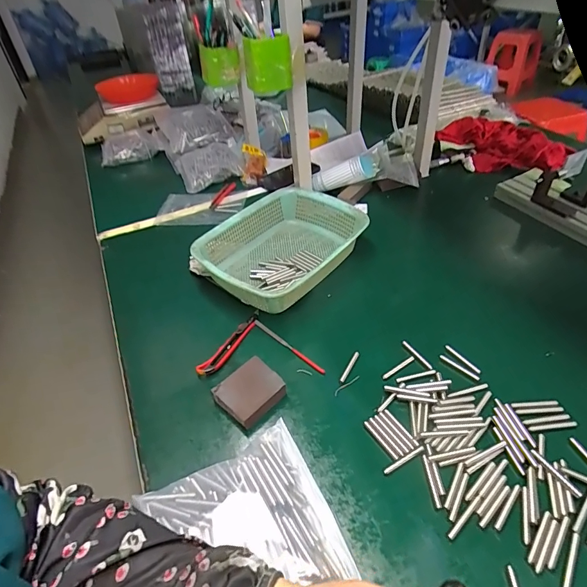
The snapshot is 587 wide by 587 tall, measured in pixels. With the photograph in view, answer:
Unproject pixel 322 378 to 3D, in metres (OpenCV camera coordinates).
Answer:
(0.042, 0.124, 0.594)

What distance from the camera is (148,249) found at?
2.889ft

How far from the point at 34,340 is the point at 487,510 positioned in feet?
7.010

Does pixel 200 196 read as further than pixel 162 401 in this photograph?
Yes

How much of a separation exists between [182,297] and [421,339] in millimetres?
432

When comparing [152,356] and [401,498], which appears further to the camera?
[152,356]

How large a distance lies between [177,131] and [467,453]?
1103 millimetres

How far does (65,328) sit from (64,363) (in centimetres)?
17.3

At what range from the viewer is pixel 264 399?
0.544 m

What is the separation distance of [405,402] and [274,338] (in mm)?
224

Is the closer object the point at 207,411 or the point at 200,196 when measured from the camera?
the point at 207,411

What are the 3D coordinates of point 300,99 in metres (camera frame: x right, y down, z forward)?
(0.014, -0.366, 0.752)

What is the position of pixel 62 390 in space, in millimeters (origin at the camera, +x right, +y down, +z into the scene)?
(-1058, 445, 1838)

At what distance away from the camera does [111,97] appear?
58.87 inches

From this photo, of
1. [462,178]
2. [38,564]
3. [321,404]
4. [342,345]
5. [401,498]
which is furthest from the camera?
[462,178]

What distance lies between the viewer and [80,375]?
1.898 metres

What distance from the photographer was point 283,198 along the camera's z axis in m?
0.849

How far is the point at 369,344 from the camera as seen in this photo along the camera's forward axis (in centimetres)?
62.7

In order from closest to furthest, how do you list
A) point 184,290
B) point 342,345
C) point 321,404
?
point 321,404 → point 342,345 → point 184,290

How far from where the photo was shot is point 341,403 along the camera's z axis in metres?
0.558

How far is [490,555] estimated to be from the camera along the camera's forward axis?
1.368 feet

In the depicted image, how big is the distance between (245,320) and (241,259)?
0.158 m

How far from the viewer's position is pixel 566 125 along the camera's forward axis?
83.34 inches
